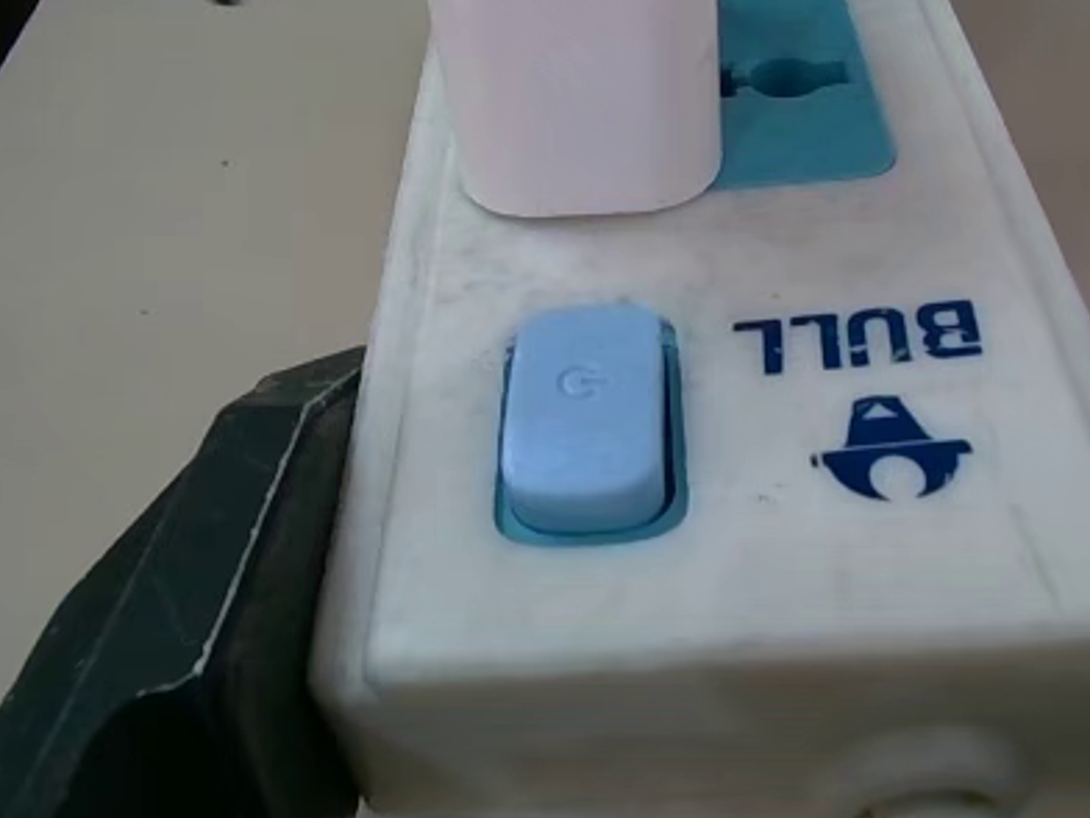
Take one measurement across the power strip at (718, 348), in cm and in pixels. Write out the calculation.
True size: about 5.9 cm
Endpoints: (342, 515), (1039, 207)
Apparent size = sqrt((1039 - 342)^2 + (515 - 207)^2) = 762 px
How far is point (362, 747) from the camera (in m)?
0.07
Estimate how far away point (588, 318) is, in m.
0.08
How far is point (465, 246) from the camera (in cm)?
9.1
